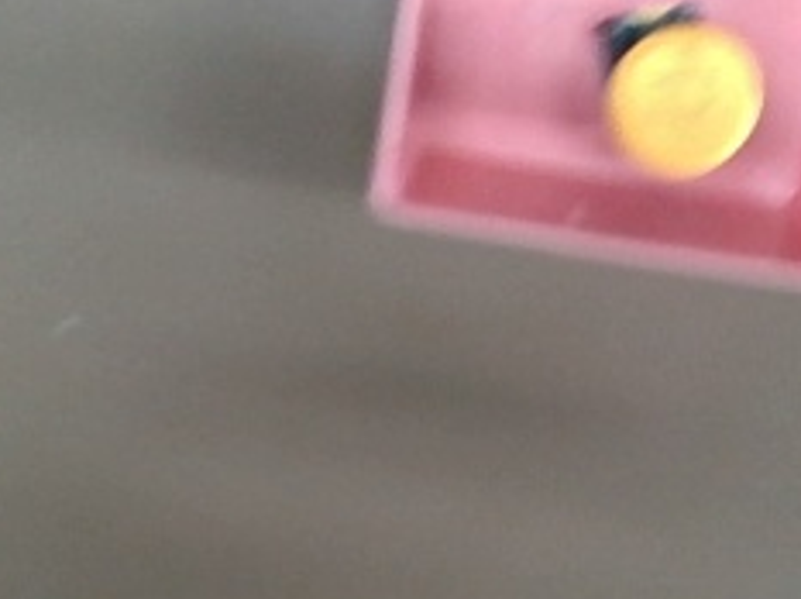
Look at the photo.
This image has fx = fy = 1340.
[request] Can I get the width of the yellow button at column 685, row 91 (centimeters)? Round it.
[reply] 4 cm
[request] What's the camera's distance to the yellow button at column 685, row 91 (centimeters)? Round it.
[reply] 34 cm
